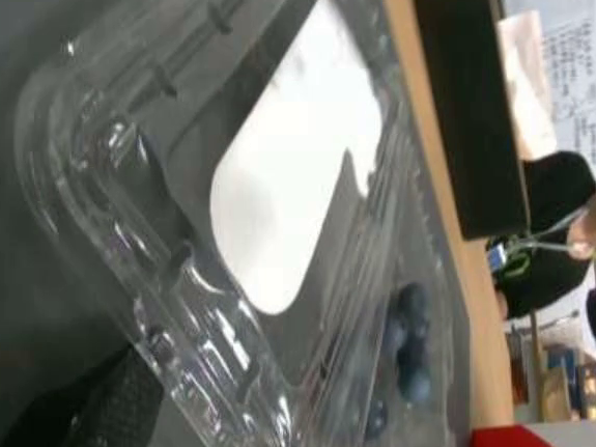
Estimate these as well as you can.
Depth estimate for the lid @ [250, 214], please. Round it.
0.18 m
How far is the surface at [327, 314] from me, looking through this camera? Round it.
0.22 m
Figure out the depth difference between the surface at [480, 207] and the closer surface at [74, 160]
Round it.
0.46 m
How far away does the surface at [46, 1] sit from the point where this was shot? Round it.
0.12 m
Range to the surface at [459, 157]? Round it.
0.56 m
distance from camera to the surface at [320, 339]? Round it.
0.21 m
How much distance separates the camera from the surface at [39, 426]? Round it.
0.08 m
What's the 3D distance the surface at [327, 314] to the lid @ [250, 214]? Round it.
0.06 m
